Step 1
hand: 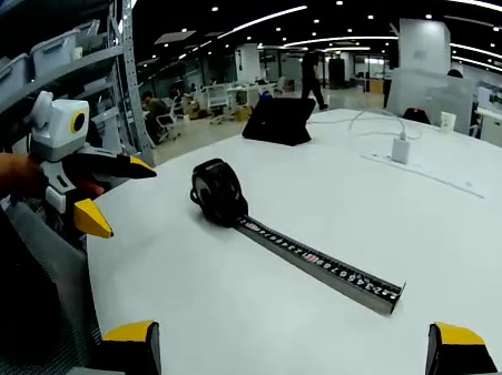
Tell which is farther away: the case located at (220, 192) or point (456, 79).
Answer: Point (456, 79)
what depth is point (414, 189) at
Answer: 34.7cm
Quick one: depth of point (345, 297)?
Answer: 19.4cm
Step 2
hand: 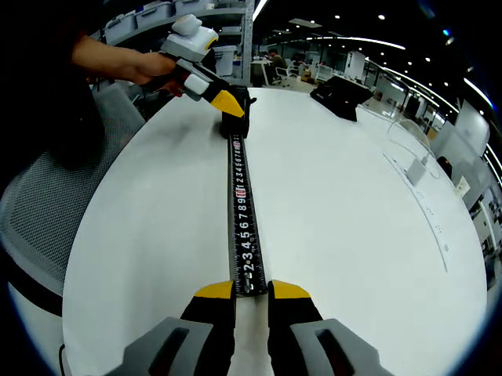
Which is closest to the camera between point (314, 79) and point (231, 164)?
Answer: Point (231, 164)
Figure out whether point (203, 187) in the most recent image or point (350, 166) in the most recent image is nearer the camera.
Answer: Point (203, 187) in the most recent image
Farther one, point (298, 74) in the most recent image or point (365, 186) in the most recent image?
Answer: Point (298, 74) in the most recent image
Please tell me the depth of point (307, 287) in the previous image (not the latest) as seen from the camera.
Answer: 21.5cm
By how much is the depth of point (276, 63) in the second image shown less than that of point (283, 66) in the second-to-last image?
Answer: 261.6cm
